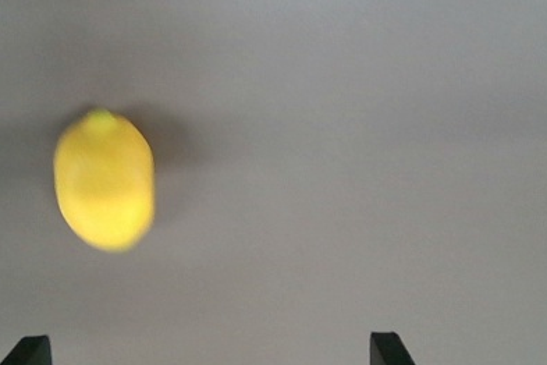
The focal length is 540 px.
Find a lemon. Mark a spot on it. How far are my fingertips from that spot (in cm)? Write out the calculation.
Where the fingertips would meet: at (211, 343), depth ~ 16.4 cm
Lemon: at (102, 155), depth ~ 31.6 cm
Ahead = object depth - fingertip depth = 31.6 - 16.4 = 15.2 cm
Right of the fingertips ~ -7.4 cm
Down from the fingertips ~ -5.5 cm
Distance = sqrt(ahead**2 + right**2 + down**2) = sqrt(15.2**2 + (-7.4)**2 + (-5.5)**2) = 17.8 cm
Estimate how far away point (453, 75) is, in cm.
37.2
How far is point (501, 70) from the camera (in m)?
0.375
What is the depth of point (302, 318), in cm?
43.2
